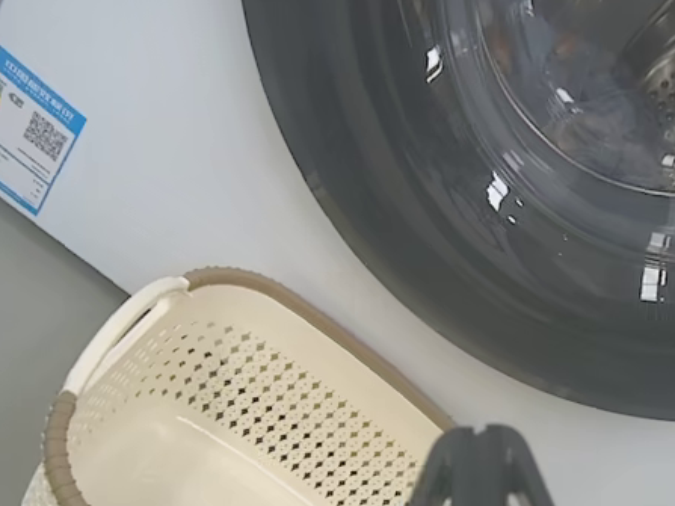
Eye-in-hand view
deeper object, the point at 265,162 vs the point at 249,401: The point at 249,401
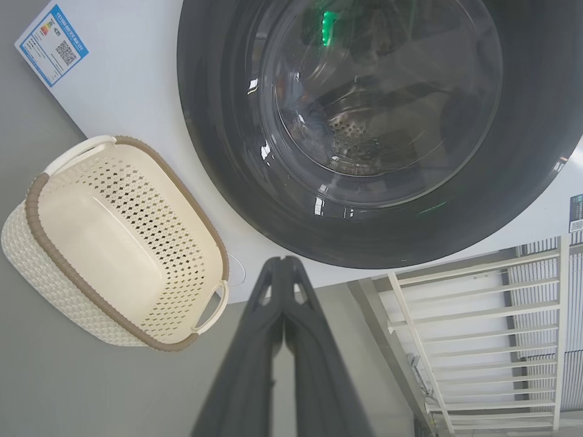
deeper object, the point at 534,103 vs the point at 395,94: The point at 395,94
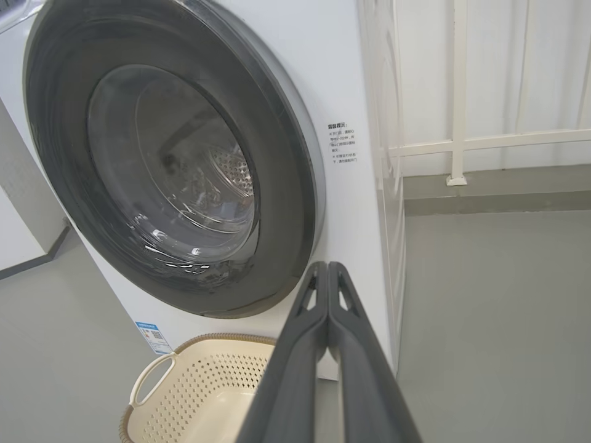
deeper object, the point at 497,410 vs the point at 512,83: The point at 512,83
